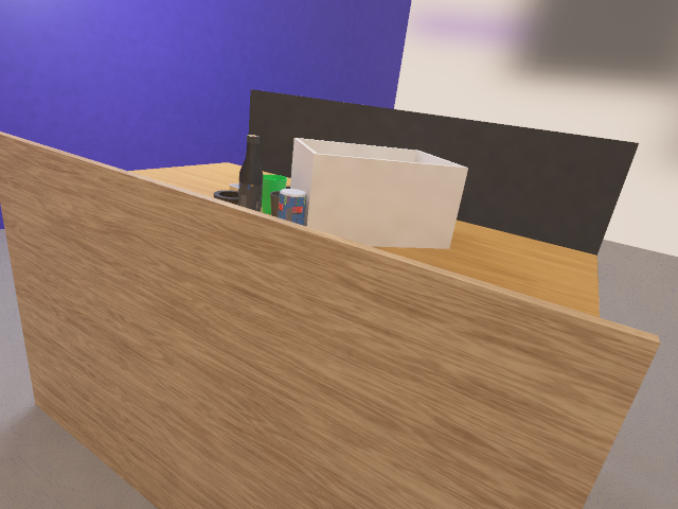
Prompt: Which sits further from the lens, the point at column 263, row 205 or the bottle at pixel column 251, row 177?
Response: The point at column 263, row 205

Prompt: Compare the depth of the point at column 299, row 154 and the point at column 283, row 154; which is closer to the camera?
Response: The point at column 299, row 154

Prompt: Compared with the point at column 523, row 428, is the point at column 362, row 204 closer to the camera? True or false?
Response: False

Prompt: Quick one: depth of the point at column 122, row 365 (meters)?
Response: 1.069 metres

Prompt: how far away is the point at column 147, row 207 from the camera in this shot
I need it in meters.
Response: 0.848 metres

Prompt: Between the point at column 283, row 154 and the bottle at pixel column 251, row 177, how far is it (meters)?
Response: 0.938 metres

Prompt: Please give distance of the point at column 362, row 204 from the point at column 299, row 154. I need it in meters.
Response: 0.247 metres

